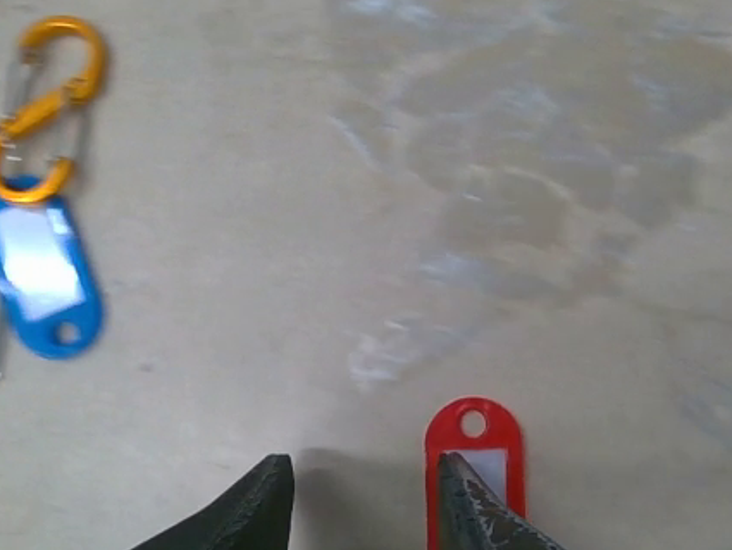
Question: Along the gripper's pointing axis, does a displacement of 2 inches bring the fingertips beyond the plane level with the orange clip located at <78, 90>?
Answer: No.

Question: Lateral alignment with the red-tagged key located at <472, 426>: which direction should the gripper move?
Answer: Right.

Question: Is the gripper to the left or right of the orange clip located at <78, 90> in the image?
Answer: Right.

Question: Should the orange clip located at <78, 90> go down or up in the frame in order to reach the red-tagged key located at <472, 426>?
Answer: Down.

